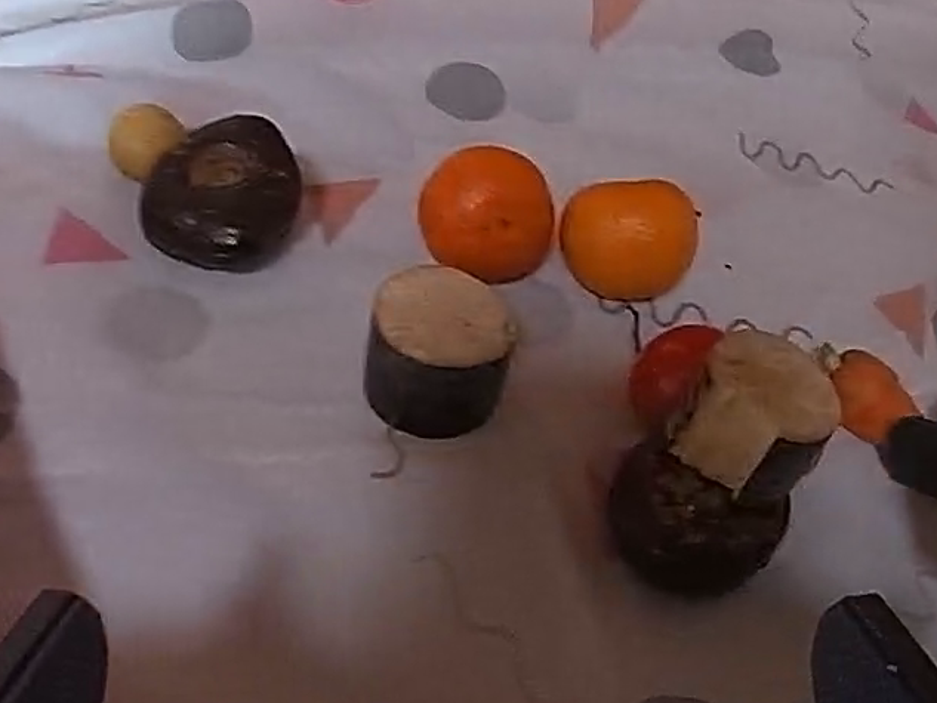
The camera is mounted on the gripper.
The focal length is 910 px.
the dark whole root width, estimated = 0.047 metres
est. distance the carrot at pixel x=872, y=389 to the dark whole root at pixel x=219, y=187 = 0.193 metres
